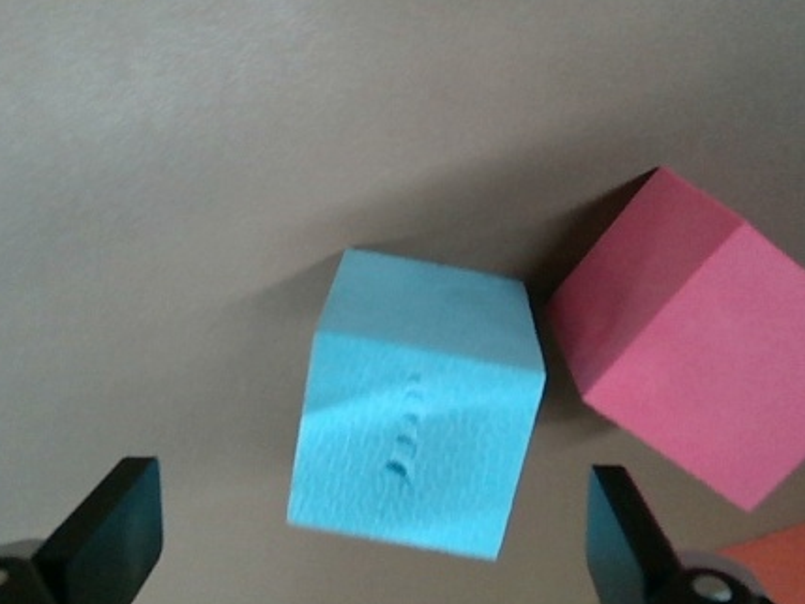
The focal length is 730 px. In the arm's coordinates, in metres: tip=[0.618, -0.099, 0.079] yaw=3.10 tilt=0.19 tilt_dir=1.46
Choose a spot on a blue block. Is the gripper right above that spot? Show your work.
Blue block: at (425, 383)
Where the gripper would land: (381, 442)
Error right in the picture ≈ 0.012 m
Error up in the picture ≈ 0.017 m
Picture right, in the arm's axes = (cos(yaw), sin(yaw)) = (cos(3.10), sin(3.10)) = (-0.999, 0.042)
Picture up, in the arm's axes = (-sin(yaw), cos(yaw)) = (-0.042, -0.999)
Move = error right × picture right + error up × picture up = 0.012 × (-0.999, 0.042) + 0.017 × (-0.042, -0.999) = (-0.013, -0.016) m
Goal = tip + move = (0.618, -0.099) + (-0.013, -0.016) = (0.605, -0.115) m
Distance to move = √((-0.013)² + (-0.016)²) = 0.021 m
Lined up (within 0.02 m)? 0.021 ≥ 0.02, so no
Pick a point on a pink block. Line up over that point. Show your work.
Pink block: at (700, 340)
Where the gripper would land: (381, 442)
Error right in the picture ≈ 0.081 m
Error up in the picture ≈ 0.026 m
Picture right, in the arm's axes = (cos(yaw), sin(yaw)) = (cos(3.10), sin(3.10)) = (-0.999, 0.042)
Picture up, in the arm's axes = (-sin(yaw), cos(yaw)) = (-0.042, -0.999)
Move = error right × picture right + error up × picture up = 0.081 × (-0.999, 0.042) + 0.026 × (-0.042, -0.999) = (-0.082, -0.023) m
Goal = tip + move = (0.618, -0.099) + (-0.082, -0.023) = (0.536, -0.122) m
Distance to move = √((-0.082)² + (-0.023)²) = 0.085 m
Lined up before moving (within 0.02 m)? 0.085 ≥ 0.02, so no
